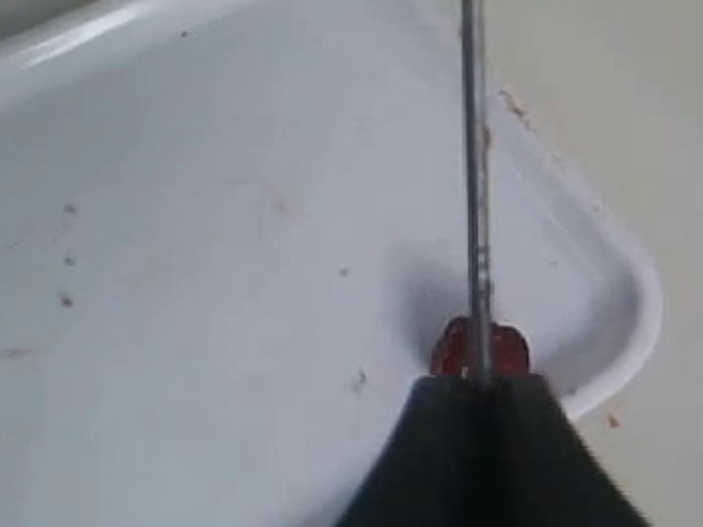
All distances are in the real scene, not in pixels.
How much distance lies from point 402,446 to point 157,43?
0.844 ft

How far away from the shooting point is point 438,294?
0.945ft

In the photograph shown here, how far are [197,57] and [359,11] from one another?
2.19 inches

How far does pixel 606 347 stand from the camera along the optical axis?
0.901 ft

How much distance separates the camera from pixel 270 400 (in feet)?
0.912

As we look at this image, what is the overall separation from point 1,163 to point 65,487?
10.2 cm

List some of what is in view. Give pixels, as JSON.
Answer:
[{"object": "skewer", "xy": [469, 31]}]

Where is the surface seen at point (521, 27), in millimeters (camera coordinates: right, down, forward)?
(57, -80, 329)

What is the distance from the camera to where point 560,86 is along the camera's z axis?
319 millimetres

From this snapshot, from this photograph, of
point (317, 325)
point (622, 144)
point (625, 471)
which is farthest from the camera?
point (622, 144)

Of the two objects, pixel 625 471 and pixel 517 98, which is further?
pixel 517 98

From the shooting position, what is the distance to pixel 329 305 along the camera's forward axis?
0.289 m

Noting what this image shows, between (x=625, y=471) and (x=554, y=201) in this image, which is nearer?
(x=625, y=471)

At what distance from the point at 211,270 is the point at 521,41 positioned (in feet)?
0.417

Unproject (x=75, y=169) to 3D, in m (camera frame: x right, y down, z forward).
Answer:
(-0.082, -0.029, 0.312)

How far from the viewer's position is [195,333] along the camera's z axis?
287mm

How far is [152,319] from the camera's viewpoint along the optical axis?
0.290 metres

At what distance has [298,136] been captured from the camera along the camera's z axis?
1.028ft
